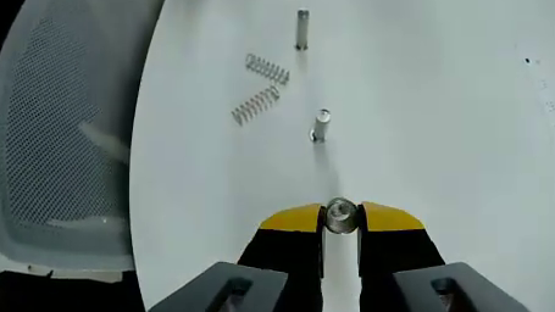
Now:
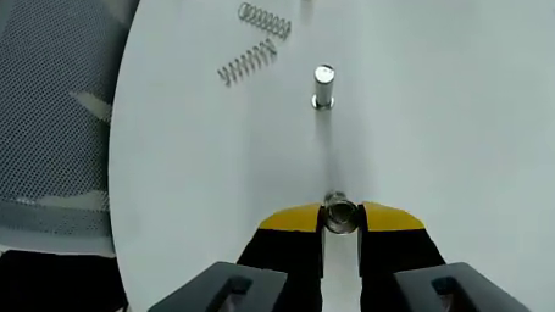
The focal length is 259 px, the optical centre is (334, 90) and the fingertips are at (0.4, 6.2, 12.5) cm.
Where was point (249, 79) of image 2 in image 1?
[257, 118]
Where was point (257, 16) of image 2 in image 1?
[261, 65]
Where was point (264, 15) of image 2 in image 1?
[266, 64]
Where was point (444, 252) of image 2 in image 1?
[443, 253]
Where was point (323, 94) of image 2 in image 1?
[321, 130]
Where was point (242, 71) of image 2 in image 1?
[251, 112]
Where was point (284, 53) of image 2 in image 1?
[285, 96]
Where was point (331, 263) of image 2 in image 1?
[331, 264]
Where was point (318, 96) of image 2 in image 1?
[316, 131]
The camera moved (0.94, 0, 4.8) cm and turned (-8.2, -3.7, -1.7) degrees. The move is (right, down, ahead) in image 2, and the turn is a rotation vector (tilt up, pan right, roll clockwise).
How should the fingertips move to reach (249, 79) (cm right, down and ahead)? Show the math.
In image 1: (257, 118)
Lens distortion: small
With the camera's turn undone = (257, 118) rotated by (8.2, 3.7, 1.7) degrees = (275, 79)
Parallax in x = 275 - 249 = 26 px
Pixels from centre = 275 - 334 = -59 px
Depth = (focal length * move right - pixels from centre * move ahead) / parallax = (259 * 0.94 - (-59) * 4.8) / 26 = (243.46 - (-283.2)) / 26 = 526.66 / 26 = 20.3 cm
Right of the camera: about -6.9 cm
Down from the camera: about -0.9 cm
From the fingertips = (right, down, depth) - fingertips = (-6.9, -0.9, 20.3) - (0.4, 6.2, 12.5) = (-7.3, -7.1, 7.8) cm
Would closing now pinch that exact spot? no
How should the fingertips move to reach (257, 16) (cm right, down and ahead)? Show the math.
In image 1: (261, 65)
Lens distortion: small
With the camera's turn undone = (261, 65) rotated by (8.2, 3.7, 1.7) degrees = (279, 26)
Parallax in x = 279 - 257 = 22 px
Pixels from centre = 279 - 334 = -55 px
Depth = (focal length * move right - pixels from centre * move ahead) / parallax = (259 * 0.94 - (-55) * 4.8) / 22 = (243.46 - (-264)) / 22 = 507.46 / 22 = 23.1 cm
Right of the camera: about -7.2 cm
Down from the camera: about -7.0 cm
From the fingertips = (right, down, depth) - fingertips = (-7.2, -7.0, 23.1) - (0.4, 6.2, 12.5) = (-7.6, -13.2, 10.6) cm
Would closing now pinch that exact spot? no
